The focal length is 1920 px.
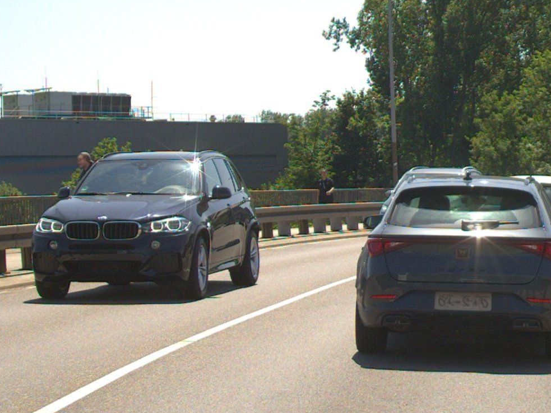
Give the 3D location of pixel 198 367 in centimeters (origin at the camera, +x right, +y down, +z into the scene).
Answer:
(-58, 121, 1451)

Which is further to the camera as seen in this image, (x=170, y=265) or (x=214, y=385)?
(x=170, y=265)

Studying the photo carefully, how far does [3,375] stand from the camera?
13.9 meters

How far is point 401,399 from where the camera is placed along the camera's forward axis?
12818mm

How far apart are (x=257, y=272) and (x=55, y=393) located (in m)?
12.5

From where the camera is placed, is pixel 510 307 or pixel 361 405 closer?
pixel 361 405

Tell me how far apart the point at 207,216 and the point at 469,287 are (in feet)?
29.1

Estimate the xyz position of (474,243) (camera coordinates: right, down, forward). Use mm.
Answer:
(1494, 274, 14374)

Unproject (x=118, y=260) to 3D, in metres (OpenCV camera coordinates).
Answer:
(-1.80, 0.61, 22.15)

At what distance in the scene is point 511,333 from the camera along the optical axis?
13955 millimetres

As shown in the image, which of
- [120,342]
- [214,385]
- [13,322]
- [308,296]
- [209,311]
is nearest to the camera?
[214,385]

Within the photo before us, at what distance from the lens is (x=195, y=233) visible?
22.4m

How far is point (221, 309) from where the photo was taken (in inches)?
829

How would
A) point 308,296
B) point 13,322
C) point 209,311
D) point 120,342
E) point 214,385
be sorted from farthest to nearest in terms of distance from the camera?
point 308,296 → point 209,311 → point 13,322 → point 120,342 → point 214,385

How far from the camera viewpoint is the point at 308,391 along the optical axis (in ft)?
42.9

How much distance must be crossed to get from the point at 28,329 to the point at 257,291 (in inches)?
262

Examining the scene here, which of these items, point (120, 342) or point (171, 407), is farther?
point (120, 342)

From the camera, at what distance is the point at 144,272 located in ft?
73.7

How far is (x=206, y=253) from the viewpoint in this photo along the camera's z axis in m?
22.3

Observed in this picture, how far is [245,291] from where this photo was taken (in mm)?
24370

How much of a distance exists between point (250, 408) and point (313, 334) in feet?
18.7

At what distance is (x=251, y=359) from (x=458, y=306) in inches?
80.4

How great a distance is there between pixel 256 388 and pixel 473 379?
5.64ft
